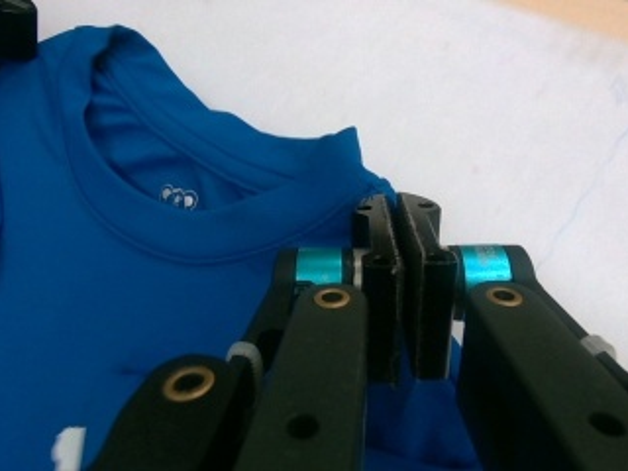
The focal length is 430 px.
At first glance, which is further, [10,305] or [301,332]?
[10,305]

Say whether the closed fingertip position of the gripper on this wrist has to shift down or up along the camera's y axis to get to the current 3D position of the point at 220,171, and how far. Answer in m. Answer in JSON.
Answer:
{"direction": "up", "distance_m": 0.033}

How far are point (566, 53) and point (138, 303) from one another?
0.24 meters

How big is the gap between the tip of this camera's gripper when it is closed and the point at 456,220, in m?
0.07

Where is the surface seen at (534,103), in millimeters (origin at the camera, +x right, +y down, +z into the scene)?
(108, -65, 200)

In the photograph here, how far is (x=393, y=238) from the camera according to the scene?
9.3 centimetres

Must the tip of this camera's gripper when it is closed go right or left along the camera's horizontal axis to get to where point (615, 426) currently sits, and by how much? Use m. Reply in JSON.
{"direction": "right", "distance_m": 0.016}

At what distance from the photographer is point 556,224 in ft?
0.54

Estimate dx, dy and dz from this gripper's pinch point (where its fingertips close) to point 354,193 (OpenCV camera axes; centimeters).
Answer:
(-0.3, -2.2, 4.8)

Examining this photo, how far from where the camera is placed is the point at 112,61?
205mm

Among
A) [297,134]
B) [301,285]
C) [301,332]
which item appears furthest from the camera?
[297,134]

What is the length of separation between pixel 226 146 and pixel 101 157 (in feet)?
0.17

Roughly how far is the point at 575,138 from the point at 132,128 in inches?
7.90

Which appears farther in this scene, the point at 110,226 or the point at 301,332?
the point at 110,226

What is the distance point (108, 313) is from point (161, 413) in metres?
0.12

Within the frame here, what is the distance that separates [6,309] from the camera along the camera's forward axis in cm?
17.3

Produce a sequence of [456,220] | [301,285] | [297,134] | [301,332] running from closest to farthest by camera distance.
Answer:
[301,332]
[301,285]
[456,220]
[297,134]

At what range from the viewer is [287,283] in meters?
0.09

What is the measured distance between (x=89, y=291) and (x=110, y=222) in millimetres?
29

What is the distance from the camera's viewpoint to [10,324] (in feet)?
0.55

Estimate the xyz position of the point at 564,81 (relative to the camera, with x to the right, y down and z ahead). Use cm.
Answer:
(12.6, -7.8, 20.5)

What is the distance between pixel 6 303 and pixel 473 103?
0.723 feet

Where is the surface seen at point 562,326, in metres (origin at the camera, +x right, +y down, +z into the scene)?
(0.038, 0.014, 0.062)

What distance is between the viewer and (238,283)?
0.16 m

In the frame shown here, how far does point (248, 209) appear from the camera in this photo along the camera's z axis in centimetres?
16.5

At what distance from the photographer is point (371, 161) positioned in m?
0.20

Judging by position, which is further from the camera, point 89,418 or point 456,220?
point 456,220
